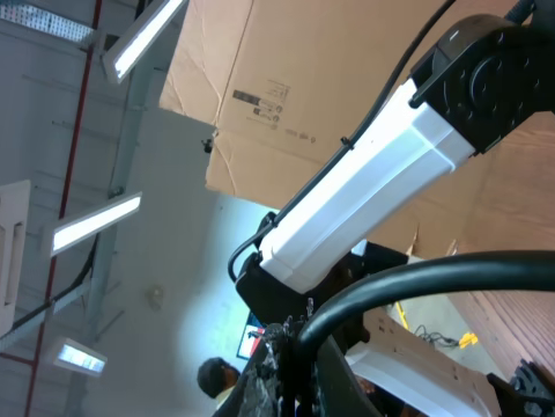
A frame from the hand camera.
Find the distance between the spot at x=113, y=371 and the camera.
499.1 cm
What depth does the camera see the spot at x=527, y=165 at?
74.0 cm
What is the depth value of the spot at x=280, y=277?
32.4 cm
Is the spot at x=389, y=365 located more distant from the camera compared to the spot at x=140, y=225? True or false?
false
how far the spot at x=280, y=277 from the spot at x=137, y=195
390.7 cm
